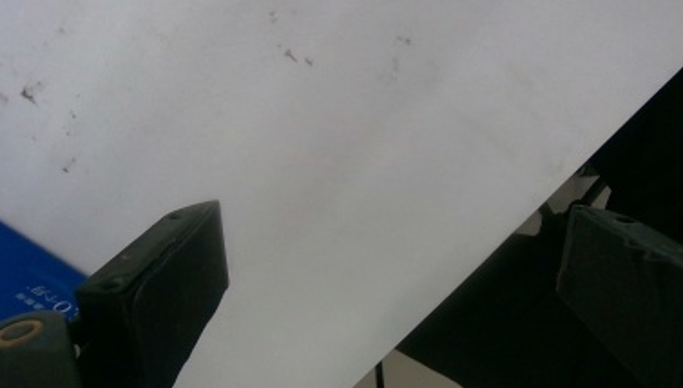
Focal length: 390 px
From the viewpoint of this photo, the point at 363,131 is 21.7 centimetres away.
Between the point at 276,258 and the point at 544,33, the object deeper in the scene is the point at 276,258.
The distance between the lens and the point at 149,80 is 21.2 centimetres.
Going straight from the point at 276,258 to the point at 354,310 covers 5.9 centimetres.
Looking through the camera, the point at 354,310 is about 24.7 centimetres away.
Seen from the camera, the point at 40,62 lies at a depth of 21.1 centimetres.
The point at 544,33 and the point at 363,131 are 10.7 centimetres apart.
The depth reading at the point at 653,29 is 20.0 centimetres.
